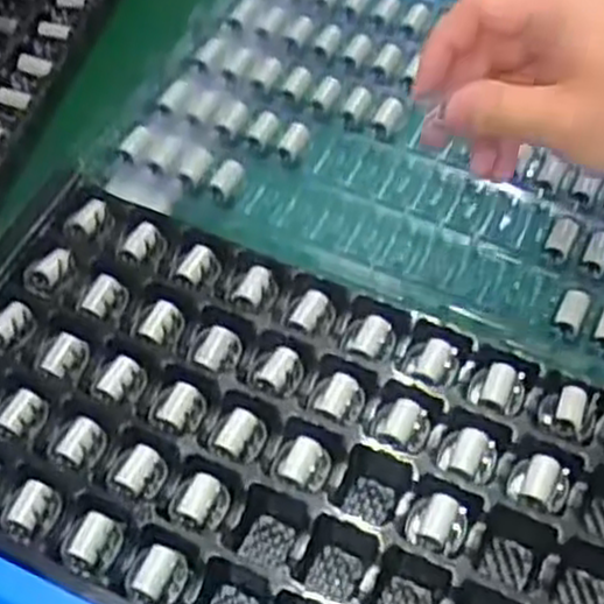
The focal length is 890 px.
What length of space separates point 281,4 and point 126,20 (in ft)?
0.348

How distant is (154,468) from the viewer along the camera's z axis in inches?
15.73

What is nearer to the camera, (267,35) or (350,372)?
(350,372)

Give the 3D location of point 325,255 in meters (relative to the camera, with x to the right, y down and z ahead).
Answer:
(0.012, -0.023, 0.475)

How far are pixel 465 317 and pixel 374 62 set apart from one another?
19.8 centimetres

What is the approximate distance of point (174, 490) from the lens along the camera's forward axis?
1.274ft

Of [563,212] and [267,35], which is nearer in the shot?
[563,212]

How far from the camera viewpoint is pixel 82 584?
13.85 inches

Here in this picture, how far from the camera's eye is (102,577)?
363 mm

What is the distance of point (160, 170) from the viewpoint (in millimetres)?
512

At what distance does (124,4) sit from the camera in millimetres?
625

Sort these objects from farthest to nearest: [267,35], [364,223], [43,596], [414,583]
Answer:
1. [267,35]
2. [364,223]
3. [414,583]
4. [43,596]

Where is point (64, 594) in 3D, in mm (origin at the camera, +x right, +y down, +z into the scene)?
(-96, 118, 344)

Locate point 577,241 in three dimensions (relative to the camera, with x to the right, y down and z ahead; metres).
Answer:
(0.143, -0.030, 0.481)

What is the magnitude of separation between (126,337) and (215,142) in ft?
0.483

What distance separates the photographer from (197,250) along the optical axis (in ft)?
1.514

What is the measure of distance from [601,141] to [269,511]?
0.710 feet

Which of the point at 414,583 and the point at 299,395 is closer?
the point at 414,583

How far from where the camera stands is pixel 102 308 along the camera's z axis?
1.444 feet

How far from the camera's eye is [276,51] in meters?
0.565

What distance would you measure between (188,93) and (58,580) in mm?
307

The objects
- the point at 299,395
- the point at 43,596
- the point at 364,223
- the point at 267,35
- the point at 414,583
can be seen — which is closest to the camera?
the point at 43,596

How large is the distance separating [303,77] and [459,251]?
0.498 ft
